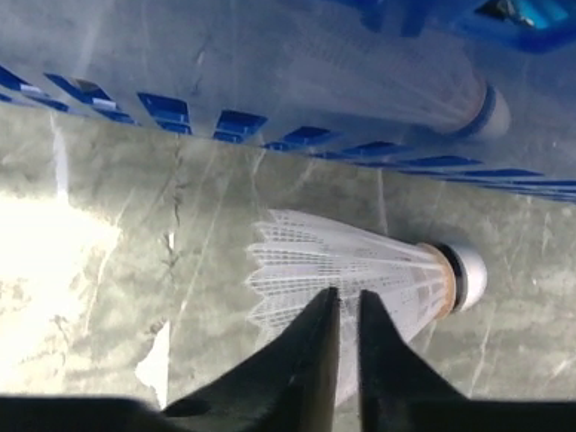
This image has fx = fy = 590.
Estimate depth: the spot at (318, 411). [millimetres] Digits only.
Answer: 100
Give an estimate of the distance between the spot at (235, 20) and the spot at (266, 270). [millimetres] Digits only.
Answer: 144
Give me the range from the camera to the spot at (508, 77). [millimetres] Digits only.
Answer: 68
